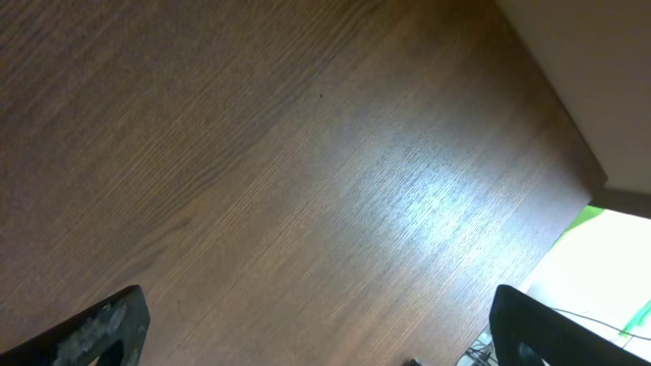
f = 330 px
Measured from the camera, the surface at (56, 210) is 27 cm away.
In this image, the depth of the surface at (333, 294) is roughly 36 cm.
Judging by eye, the surface at (236, 295) is 33 cm from the camera.
The distance from the camera to the surface at (61, 228) is 28 cm.
The photo places the surface at (304, 300) at a depth of 35 cm.
Judging by eye, the surface at (456, 71) is 35 cm from the camera.
The surface at (23, 223) sits 27 cm from the camera.
